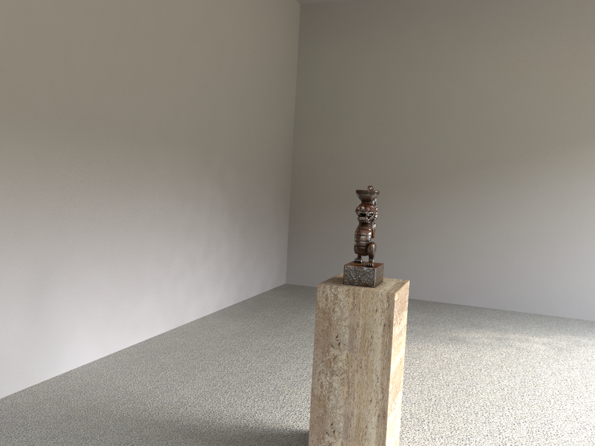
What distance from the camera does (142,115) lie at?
329 centimetres

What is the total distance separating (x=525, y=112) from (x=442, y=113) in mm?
747

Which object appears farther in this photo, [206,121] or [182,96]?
[206,121]

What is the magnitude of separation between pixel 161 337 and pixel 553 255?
11.6ft

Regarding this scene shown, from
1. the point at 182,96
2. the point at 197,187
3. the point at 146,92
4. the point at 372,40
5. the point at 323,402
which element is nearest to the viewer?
the point at 323,402

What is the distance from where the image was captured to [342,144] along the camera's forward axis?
18.1ft

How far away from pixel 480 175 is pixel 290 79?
2.14 m

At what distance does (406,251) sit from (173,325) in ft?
8.38

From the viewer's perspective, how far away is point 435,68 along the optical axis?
17.0 feet

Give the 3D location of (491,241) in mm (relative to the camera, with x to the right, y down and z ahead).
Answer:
(1844, 179, 5063)

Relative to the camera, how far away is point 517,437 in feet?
7.78

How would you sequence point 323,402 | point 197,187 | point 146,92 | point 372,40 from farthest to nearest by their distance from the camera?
point 372,40
point 197,187
point 146,92
point 323,402

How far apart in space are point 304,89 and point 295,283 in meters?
2.09

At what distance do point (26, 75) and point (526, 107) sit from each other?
4.19m

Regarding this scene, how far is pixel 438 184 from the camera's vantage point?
521cm

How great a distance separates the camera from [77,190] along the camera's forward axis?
2.83 meters

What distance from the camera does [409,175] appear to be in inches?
209

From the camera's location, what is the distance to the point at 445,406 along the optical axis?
2.68 metres

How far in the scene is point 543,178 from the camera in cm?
488

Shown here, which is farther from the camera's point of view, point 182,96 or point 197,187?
point 197,187

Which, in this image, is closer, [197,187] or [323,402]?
[323,402]

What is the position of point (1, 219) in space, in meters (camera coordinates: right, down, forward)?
(-1.34, -0.02, 2.40)

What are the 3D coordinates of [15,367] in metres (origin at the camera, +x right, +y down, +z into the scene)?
(-1.34, 0.69, 2.54)
